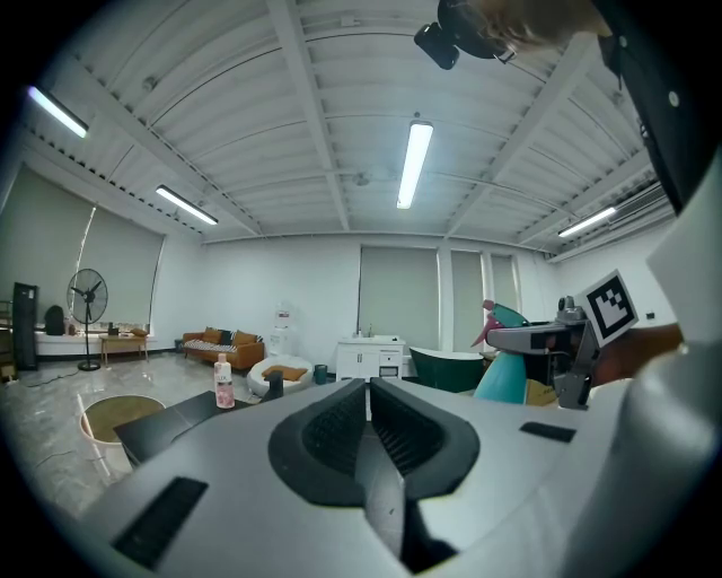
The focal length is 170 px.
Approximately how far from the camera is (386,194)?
2252 mm

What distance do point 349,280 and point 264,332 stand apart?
1.915 m

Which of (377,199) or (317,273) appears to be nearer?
(377,199)

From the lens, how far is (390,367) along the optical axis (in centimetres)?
240.4

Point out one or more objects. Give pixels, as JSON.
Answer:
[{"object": "spray bottle", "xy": [502, 367]}]

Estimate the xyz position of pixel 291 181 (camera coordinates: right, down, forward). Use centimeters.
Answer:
(-95.5, -146.1, 197.4)

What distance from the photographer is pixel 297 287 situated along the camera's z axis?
3083 mm

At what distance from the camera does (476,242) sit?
3.109 m

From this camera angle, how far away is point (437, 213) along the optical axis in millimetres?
2599

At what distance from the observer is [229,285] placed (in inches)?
122.91

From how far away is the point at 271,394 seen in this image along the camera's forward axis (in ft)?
1.681

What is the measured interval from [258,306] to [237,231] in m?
1.733

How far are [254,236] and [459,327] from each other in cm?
448.2

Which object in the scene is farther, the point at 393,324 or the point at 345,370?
the point at 393,324

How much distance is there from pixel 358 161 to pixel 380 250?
5.731 ft

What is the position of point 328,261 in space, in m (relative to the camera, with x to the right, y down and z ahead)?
(-0.634, -0.530, 3.147)

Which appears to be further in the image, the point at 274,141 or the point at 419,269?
the point at 419,269

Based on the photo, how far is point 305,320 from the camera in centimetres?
298.2
